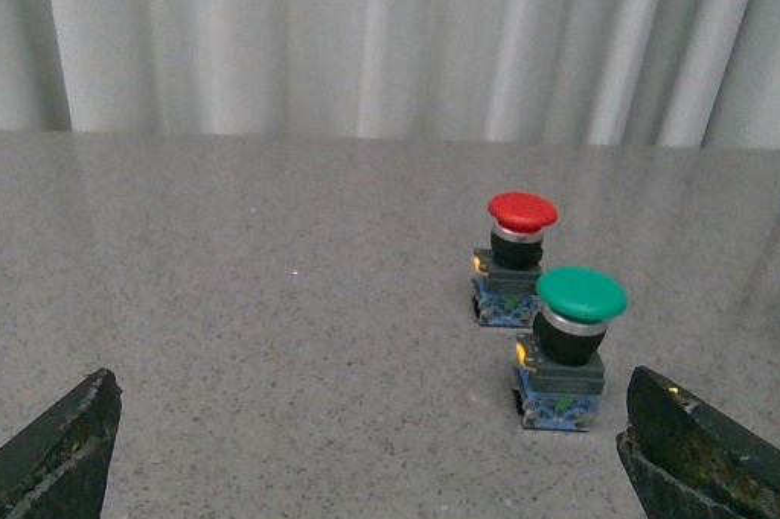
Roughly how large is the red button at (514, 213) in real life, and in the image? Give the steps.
Physical size ≈ 3.6 cm
Endpoints: (489, 213), (556, 213)
Size in the image = 556 − 489 = 67 px
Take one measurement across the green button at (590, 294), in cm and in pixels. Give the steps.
Physical size ≈ 3.6 cm
Endpoints: (538, 294), (625, 294)
Size in the image = 625 − 538 = 87 px
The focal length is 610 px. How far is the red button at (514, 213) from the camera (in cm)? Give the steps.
Depth = focal length × physical size / size in the image = 610 × 3.6 / 67 = 32.8 cm
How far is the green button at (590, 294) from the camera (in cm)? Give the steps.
Depth = focal length × physical size / size in the image = 610 × 3.6 / 87 = 25.2 cm
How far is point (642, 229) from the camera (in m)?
0.481
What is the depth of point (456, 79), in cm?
65.0
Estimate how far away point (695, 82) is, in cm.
63.0
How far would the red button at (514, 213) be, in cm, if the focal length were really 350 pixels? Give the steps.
Depth = focal length × physical size / size in the image = 350 × 3.6 / 67 = 18.8 cm
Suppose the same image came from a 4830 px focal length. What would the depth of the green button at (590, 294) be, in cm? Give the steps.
Depth = focal length × physical size / size in the image = 4830 × 3.6 / 87 = 199.9 cm
